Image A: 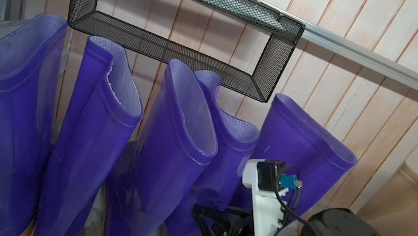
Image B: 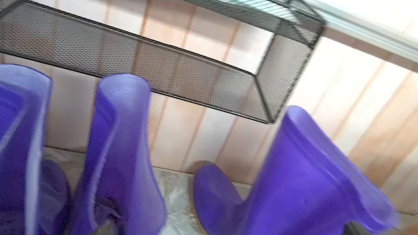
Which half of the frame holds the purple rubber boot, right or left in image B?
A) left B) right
B) right
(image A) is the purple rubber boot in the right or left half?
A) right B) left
B) left
